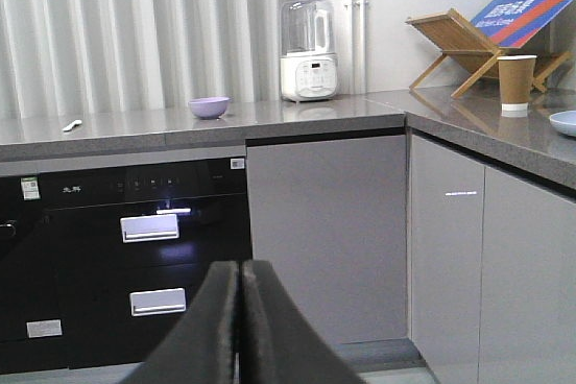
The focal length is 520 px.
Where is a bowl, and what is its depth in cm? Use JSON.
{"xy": [208, 108], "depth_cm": 159.9}
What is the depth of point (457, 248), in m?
1.227
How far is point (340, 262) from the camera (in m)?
1.573
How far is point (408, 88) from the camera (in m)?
2.081
